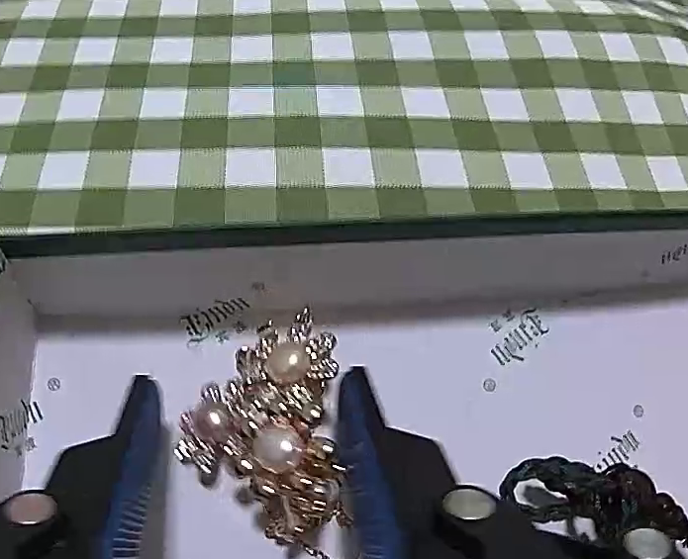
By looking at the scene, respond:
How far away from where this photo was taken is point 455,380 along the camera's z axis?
5.78 inches

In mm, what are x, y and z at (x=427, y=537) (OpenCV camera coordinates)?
(12, 34, 76)

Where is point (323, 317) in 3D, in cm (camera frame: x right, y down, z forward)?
(-0.5, 0.9, 14.9)

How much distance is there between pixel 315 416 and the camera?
133mm

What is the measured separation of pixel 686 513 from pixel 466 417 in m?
0.069

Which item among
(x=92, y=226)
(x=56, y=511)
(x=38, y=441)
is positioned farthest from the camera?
(x=92, y=226)

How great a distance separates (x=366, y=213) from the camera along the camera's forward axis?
0.563 feet

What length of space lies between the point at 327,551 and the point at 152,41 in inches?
7.05

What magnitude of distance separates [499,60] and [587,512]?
0.156 metres

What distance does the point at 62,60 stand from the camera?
0.633ft

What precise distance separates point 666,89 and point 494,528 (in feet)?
0.659

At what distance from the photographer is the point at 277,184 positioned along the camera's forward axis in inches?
6.84

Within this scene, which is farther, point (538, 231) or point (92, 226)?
point (92, 226)

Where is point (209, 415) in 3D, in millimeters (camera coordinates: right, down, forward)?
(-30, 31, 134)

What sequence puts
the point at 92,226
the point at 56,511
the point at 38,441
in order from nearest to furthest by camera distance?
the point at 56,511 → the point at 38,441 → the point at 92,226

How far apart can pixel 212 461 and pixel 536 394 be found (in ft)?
0.264

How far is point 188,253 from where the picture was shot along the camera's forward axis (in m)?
0.125

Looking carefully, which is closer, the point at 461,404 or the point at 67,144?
the point at 461,404

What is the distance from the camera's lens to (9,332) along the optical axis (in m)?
0.123

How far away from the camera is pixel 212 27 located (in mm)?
209

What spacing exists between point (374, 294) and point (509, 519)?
0.250 ft

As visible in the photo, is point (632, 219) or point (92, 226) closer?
point (632, 219)

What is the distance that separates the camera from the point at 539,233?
5.33 inches
